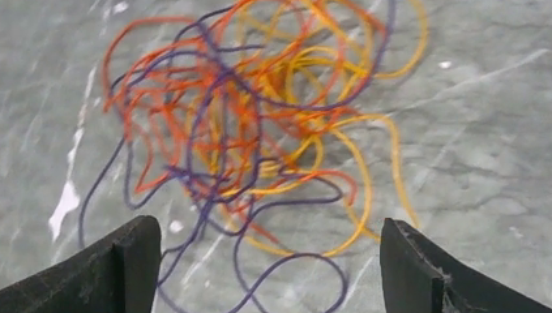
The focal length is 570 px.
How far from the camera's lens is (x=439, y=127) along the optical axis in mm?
278

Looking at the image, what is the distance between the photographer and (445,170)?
0.28 metres

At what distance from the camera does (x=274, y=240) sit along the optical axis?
304mm

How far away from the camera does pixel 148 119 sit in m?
0.34

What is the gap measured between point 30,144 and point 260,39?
17.1 cm

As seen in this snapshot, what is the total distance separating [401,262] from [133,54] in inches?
10.67

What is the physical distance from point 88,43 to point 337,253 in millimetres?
207

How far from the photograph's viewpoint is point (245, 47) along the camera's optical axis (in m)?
0.32

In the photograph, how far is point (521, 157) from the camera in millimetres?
262

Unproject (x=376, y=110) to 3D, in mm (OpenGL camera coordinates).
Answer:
(52, 24, -290)

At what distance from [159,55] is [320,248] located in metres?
0.15

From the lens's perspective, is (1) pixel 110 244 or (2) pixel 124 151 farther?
(2) pixel 124 151

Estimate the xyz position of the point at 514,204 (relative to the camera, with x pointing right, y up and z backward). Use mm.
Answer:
(112, -22, -262)

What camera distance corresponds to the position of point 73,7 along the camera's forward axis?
37.0 centimetres

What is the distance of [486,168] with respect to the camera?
26.8cm

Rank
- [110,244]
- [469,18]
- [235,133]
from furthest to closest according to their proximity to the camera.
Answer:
[235,133]
[469,18]
[110,244]

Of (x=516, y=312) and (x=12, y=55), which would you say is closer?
(x=516, y=312)

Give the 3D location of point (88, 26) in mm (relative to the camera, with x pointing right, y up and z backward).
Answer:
(-120, 83, -364)

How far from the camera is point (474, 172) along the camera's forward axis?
0.27 meters

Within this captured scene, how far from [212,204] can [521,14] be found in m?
0.19

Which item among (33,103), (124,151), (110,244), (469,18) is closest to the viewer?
(110,244)

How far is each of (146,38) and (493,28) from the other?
199mm
